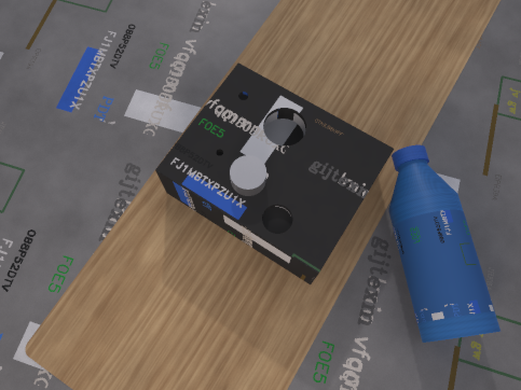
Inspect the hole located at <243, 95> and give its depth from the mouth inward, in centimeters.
0.4 cm.
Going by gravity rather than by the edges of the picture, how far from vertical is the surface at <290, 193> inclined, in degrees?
90°.
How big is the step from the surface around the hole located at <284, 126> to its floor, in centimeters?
2.0 cm.
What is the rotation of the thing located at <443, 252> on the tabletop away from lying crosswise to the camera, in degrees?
81°.
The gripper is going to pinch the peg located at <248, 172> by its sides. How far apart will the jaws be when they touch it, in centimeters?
2.9 cm.
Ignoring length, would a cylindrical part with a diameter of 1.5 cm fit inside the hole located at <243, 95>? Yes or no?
No.
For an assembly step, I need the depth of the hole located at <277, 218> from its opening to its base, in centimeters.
0.7 cm.
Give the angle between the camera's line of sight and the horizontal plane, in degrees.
71°.
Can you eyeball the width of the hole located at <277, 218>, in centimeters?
2.5 cm.
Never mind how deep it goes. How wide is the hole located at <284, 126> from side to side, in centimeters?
3.7 cm.
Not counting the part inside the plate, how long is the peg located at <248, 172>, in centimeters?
1.6 cm.
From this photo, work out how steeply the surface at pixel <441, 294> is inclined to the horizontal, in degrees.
32°.
